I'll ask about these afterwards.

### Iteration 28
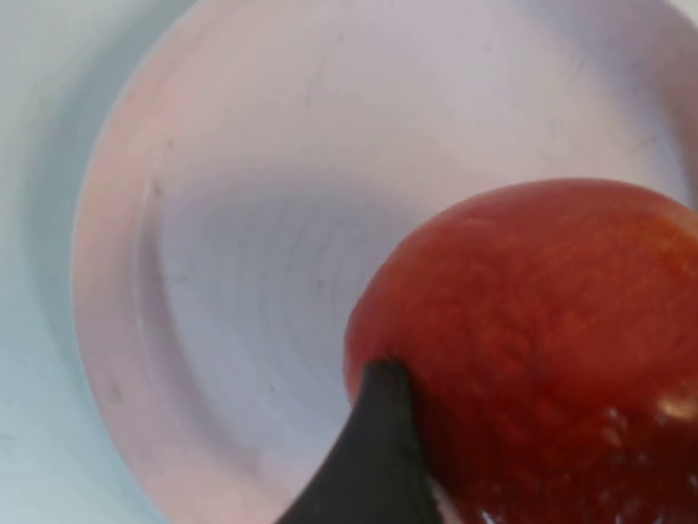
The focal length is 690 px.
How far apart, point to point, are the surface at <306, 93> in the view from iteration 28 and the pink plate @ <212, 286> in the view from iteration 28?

It comes to 6.2 centimeters.

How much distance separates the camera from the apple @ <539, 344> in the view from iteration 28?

That's 9.5 centimeters.


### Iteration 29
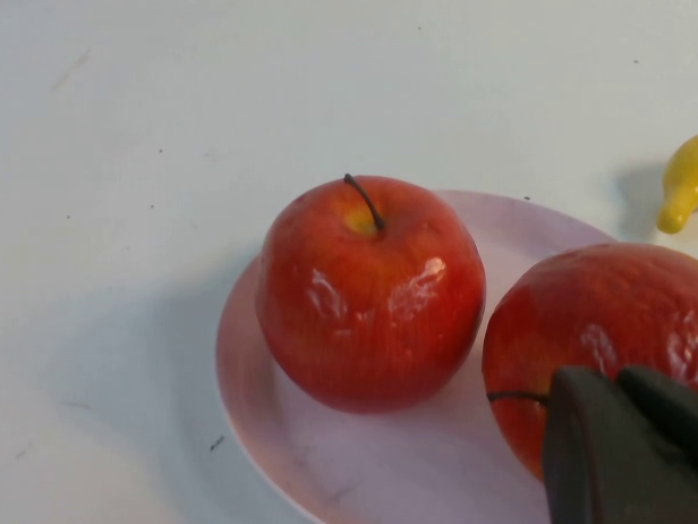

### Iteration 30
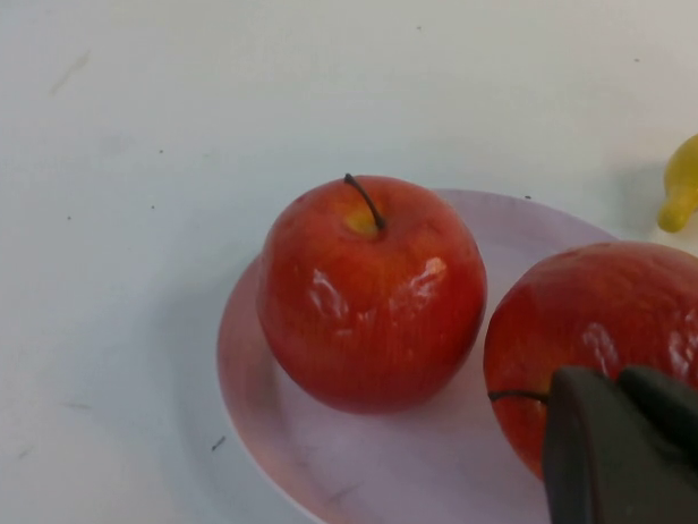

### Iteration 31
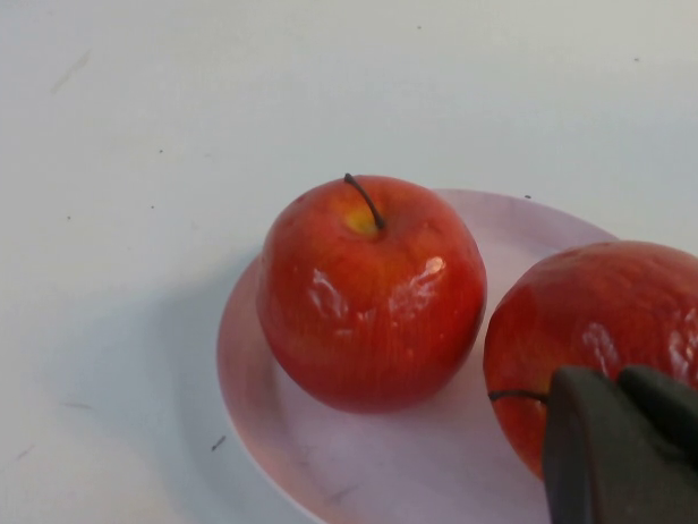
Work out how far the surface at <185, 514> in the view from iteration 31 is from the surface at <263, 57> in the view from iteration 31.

About 32.6 centimeters.

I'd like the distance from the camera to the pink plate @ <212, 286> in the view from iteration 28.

That's 20.2 centimeters.

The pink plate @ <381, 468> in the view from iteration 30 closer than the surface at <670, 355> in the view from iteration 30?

no

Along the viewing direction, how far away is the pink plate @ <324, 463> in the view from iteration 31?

I'd estimate 23.2 centimeters.

